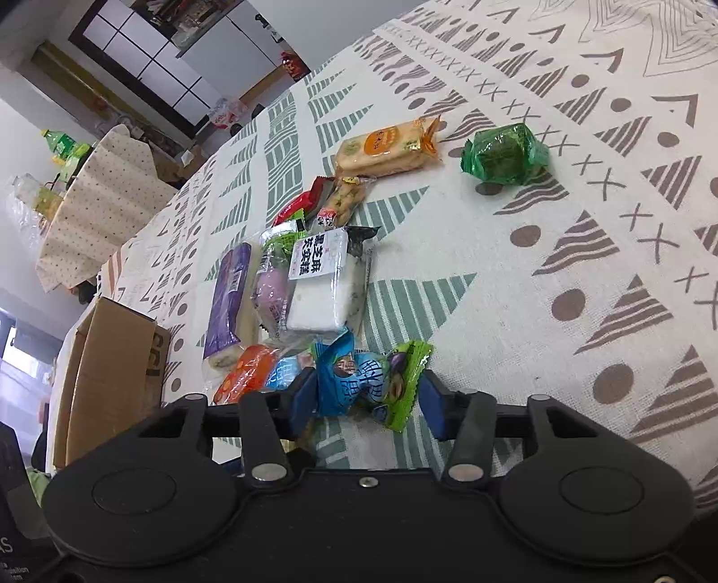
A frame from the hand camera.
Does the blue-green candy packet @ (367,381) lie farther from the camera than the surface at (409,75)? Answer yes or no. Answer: no
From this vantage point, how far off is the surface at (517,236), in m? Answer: 0.164 m from the camera.
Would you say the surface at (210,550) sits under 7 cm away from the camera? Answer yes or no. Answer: yes
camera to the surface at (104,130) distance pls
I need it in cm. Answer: It's about 203.2 cm away.
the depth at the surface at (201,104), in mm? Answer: 2554 mm from the camera.
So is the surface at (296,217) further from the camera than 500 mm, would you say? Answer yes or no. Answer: no
